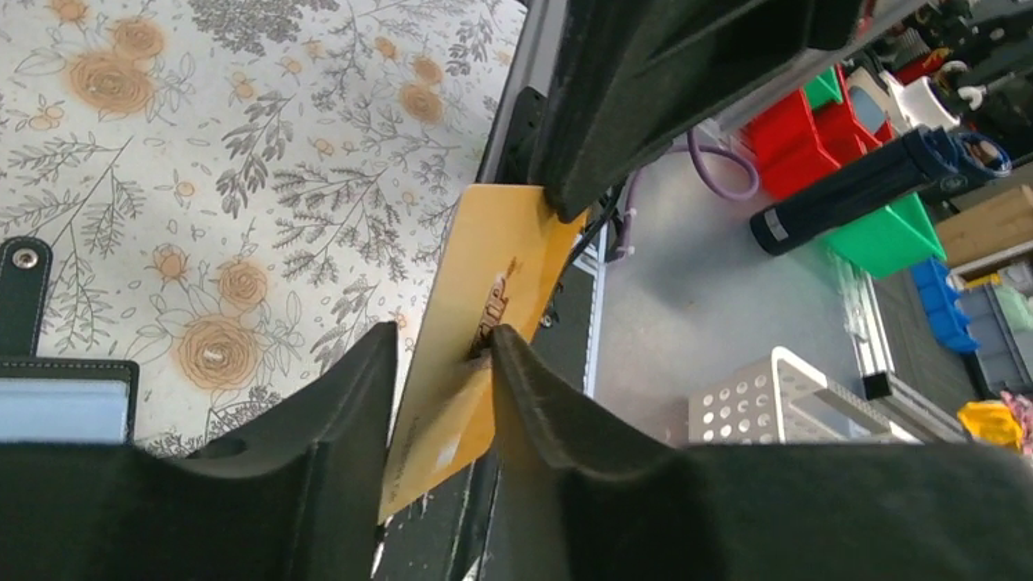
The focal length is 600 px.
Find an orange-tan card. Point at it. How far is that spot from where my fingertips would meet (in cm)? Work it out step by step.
Where the fingertips would meet: pixel (443, 330), depth ≈ 14.9 cm
Orange-tan card: pixel (491, 271), depth ≈ 13.2 cm
Ahead = object depth - fingertip depth = 13.2 - 14.9 = -1.7 cm
Right of the fingertips ≈ 1.1 cm
Down from the fingertips ≈ -1.5 cm
Straight-line distance = √(ahead² + right² + down²) = √((-1.7)² + 1.1² + (-1.5)²) = 2.5 cm
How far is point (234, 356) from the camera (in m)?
0.31
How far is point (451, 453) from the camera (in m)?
0.15
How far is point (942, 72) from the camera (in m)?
1.16
